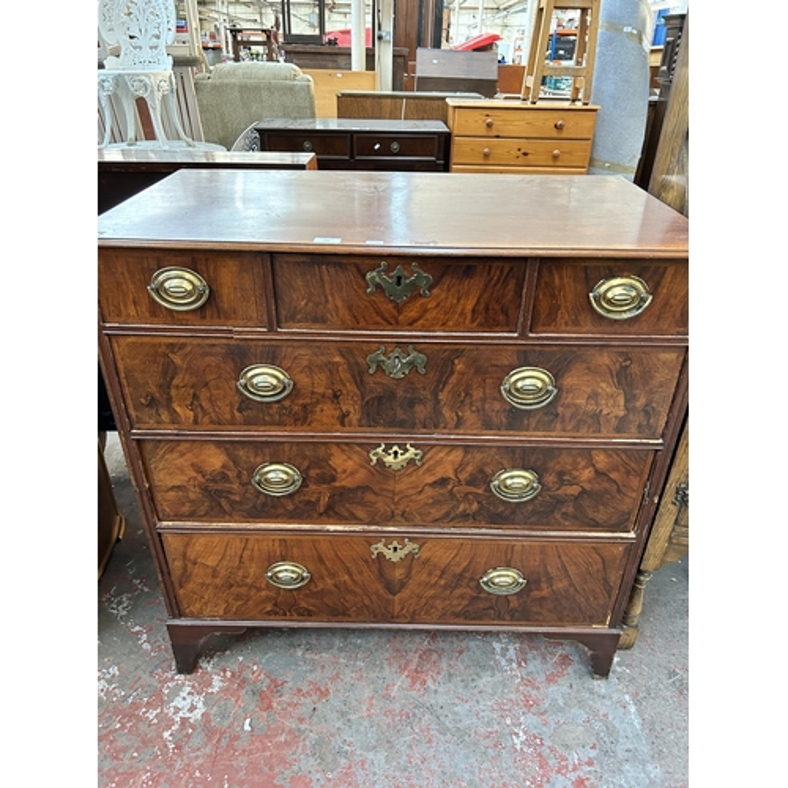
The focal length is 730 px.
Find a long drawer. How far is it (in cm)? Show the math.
Location: (396, 388)
Edges: (122, 379), (670, 393)
Apparent size = √((670 − 122)² + (393 − 379)²) = 548 px
True size ≈ 87.0 cm
Depth = focal length × true size / apparent size = 730 × 87.0 / 548 = 115.9 cm
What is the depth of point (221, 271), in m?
1.087
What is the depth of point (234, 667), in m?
1.423
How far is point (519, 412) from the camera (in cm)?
117.9
